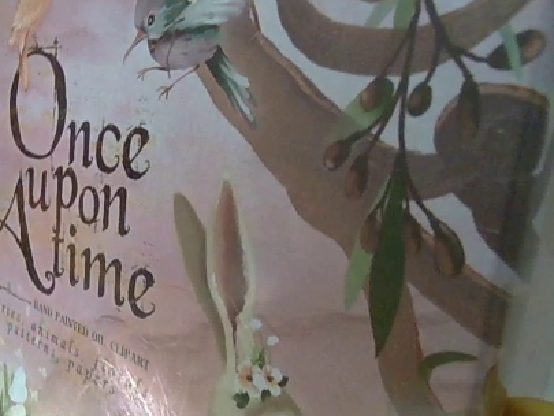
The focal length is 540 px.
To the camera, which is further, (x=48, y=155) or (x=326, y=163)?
(x=48, y=155)

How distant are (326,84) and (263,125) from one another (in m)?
0.012

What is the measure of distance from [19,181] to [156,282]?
56mm

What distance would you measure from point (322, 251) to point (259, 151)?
0.065 ft

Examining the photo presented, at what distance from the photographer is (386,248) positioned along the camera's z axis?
0.268 ft

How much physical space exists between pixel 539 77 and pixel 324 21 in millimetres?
32

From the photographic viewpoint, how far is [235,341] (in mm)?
91

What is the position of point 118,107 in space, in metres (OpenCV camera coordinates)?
(-0.033, -0.021, 0.109)

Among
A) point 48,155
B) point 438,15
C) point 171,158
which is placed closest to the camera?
point 438,15

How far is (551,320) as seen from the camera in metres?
0.144

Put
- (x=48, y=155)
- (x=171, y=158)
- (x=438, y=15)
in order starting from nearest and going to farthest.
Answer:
(x=438, y=15) → (x=171, y=158) → (x=48, y=155)

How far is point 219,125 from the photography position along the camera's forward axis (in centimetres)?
9.4

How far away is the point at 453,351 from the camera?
0.255 ft

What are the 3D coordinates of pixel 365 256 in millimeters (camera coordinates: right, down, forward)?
(13, 7, 84)

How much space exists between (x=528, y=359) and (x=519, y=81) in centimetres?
10.0

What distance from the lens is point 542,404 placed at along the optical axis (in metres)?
0.090

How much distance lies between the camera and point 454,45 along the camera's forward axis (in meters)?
0.076

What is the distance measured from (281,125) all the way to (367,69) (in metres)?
0.016

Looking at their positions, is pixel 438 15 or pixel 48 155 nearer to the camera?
pixel 438 15

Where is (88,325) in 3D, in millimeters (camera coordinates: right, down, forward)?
(-43, 26, 117)

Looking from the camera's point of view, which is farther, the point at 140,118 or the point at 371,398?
the point at 140,118

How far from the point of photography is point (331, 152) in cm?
8.6

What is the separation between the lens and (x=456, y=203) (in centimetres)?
7.7
